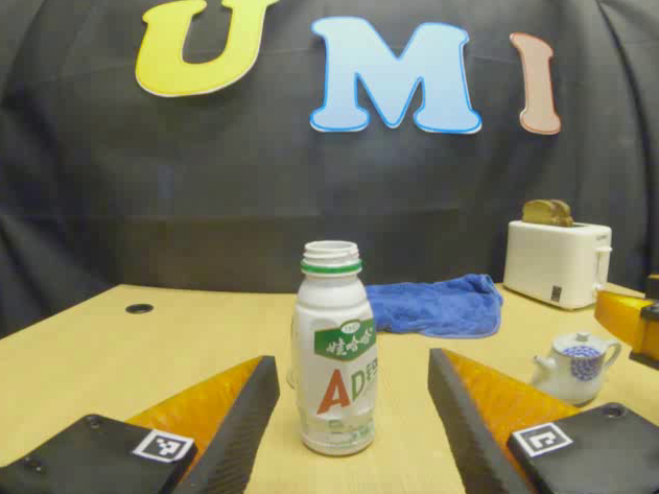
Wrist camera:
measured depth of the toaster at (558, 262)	52.4 cm
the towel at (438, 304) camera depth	57.6 cm
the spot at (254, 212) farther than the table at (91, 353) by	29.9 cm
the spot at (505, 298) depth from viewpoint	63.6 cm
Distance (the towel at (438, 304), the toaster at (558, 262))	25.2 cm
